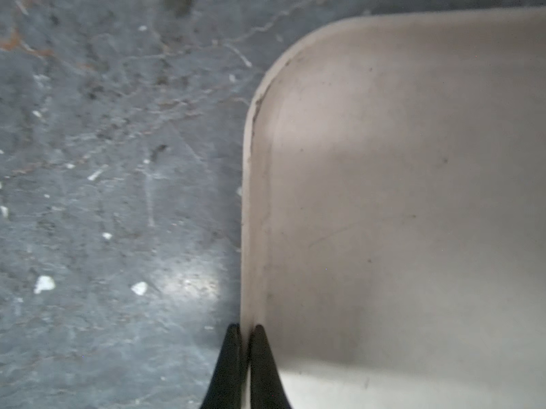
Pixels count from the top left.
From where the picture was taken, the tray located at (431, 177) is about 8.7 cm away.
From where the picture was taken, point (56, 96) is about 8.5 cm away.
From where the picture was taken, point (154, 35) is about 8.2 cm away.
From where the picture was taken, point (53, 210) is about 9.3 cm away.
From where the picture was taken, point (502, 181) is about 8.7 cm away.
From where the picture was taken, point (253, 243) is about 9.4 cm away.
